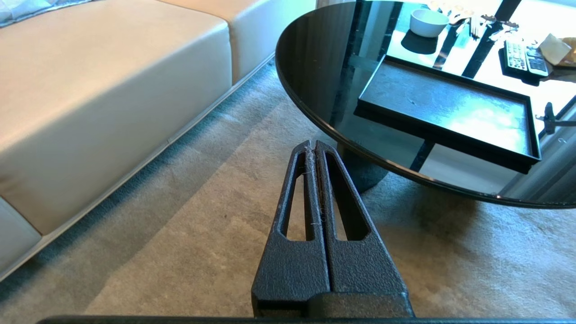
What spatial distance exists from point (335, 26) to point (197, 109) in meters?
0.542

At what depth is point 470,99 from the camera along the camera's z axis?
0.678 meters

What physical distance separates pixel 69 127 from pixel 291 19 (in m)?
1.155

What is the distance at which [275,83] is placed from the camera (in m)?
1.480

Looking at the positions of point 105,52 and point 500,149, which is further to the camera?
point 105,52

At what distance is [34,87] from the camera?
640 mm

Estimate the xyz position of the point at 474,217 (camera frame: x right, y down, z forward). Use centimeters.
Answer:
(62.8, 16.3, 99.1)

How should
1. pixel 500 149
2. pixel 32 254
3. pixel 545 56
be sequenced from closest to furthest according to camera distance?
pixel 500 149 < pixel 32 254 < pixel 545 56

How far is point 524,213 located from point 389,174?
0.466m

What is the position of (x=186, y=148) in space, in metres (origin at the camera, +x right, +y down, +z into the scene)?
(-0.397, -0.080, 1.151)

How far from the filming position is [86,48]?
75.9 centimetres

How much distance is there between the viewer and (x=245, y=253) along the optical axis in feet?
2.836

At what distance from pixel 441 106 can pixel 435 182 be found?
23.3 cm

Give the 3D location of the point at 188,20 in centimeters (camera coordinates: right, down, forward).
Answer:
(-32.6, -48.3, 95.2)

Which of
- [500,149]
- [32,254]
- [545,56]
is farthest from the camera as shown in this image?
[545,56]

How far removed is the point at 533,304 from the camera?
0.808m

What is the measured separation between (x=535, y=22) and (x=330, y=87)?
97.8 cm

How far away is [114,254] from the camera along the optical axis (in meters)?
0.840

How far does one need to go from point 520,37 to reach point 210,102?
1.076 meters

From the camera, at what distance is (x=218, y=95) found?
44.76 inches

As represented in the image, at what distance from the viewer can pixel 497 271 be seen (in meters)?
0.867

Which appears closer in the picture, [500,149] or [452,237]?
[500,149]
